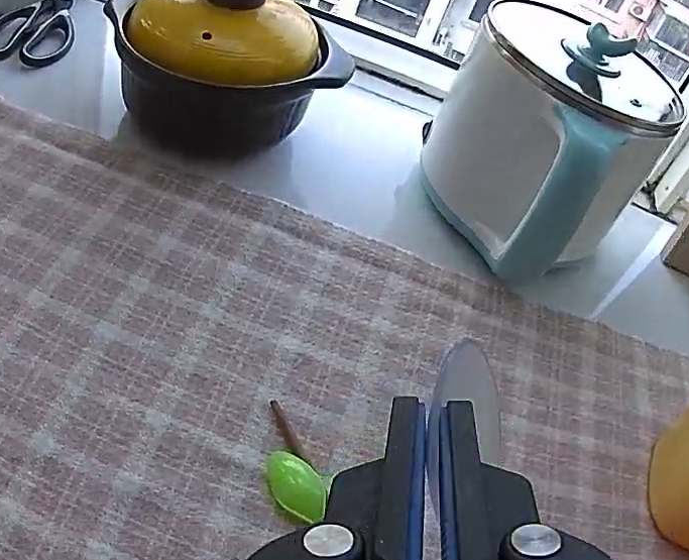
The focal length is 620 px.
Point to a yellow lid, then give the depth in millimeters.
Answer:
(224, 66), 390 millimeters

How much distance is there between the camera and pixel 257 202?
1.414 ft

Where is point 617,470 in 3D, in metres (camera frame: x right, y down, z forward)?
(0.172, 0.124, 0.357)

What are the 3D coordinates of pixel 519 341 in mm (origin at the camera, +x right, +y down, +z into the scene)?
(118, 42, 409)

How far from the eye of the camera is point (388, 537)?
8.4 centimetres

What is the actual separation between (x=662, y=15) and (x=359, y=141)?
325mm

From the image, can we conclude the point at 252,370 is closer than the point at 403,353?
Yes

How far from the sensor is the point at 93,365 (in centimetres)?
31.6

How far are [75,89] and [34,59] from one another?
2.17 inches

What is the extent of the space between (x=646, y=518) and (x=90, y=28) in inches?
24.28

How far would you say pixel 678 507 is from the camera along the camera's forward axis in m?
0.317

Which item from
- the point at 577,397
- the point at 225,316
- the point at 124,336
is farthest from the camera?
the point at 577,397

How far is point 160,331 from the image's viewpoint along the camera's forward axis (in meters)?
0.343

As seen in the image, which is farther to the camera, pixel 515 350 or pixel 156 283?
pixel 515 350

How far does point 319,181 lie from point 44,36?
29.9 centimetres

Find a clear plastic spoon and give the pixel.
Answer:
(471,380)

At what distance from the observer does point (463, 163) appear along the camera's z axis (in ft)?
1.432

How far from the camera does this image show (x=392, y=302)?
0.404 m

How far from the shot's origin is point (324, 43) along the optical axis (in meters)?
0.467
